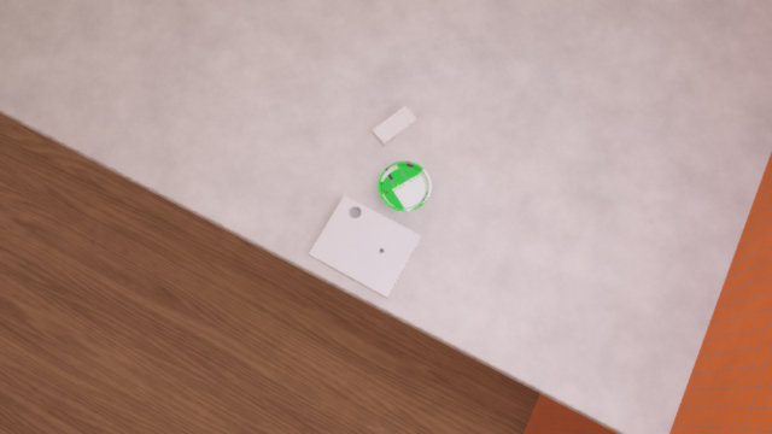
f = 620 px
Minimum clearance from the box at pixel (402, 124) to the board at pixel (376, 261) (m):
0.102
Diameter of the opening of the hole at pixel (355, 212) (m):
0.019
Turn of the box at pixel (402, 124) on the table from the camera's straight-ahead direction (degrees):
51
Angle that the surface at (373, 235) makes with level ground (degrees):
0
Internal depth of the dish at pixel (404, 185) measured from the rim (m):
0.010
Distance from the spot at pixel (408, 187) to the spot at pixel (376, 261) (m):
0.127
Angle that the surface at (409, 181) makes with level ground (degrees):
0
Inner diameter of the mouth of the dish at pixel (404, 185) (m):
0.073
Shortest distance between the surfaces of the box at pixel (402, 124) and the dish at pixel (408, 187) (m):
0.034
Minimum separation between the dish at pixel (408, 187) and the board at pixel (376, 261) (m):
0.017
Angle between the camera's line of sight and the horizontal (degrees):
73
